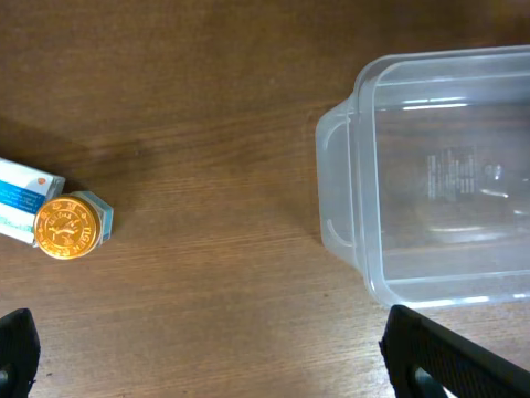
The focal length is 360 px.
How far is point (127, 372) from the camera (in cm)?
27.7
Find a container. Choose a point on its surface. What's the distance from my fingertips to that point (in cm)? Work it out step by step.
Where the fingertips would meet: pixel (211, 327), depth ≈ 9.5 cm
Container: pixel (442, 138), depth ≈ 28.6 cm
Forward = object depth - fingertip depth = 28.6 - 9.5 = 19.1 cm
Right of the fingertips ≈ 18.4 cm
Down from the fingertips ≈ -8.3 cm
Straight-line distance = sqrt(forward^2 + right^2 + down^2) = sqrt(19.1^2 + 18.4^2 + (-8.3)^2) = 27.8 cm
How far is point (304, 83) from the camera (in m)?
0.278
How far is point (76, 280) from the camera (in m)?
0.272
